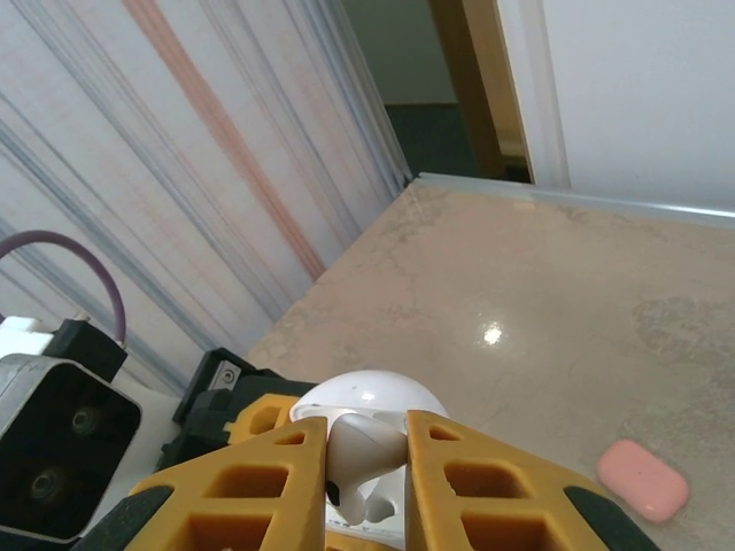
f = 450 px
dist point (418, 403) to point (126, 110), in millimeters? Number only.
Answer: 605
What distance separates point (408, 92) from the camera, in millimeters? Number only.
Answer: 3099
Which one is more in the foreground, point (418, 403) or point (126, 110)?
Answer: point (418, 403)
